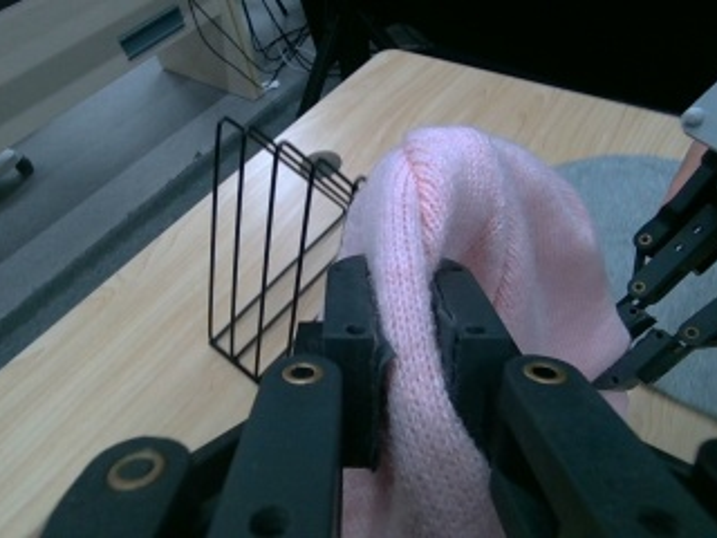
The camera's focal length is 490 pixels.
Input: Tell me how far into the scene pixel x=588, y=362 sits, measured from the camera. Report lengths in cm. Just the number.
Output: 21
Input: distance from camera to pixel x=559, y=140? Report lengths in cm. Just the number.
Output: 53
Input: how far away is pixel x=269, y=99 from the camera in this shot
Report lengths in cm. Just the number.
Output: 172
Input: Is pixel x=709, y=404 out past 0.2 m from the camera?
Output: Yes
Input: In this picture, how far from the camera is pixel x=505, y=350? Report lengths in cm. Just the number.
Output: 8
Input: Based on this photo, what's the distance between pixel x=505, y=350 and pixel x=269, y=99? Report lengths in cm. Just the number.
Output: 179
